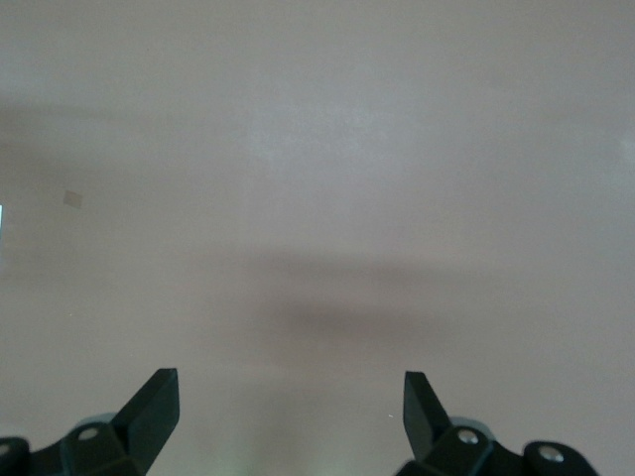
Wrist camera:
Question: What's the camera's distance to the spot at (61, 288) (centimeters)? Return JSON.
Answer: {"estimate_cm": 63.2}

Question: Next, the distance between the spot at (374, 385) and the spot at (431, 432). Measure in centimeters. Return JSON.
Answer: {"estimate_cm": 54.3}

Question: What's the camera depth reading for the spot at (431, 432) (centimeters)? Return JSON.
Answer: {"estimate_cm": 11.4}

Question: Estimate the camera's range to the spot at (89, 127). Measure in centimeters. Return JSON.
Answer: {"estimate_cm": 59.8}

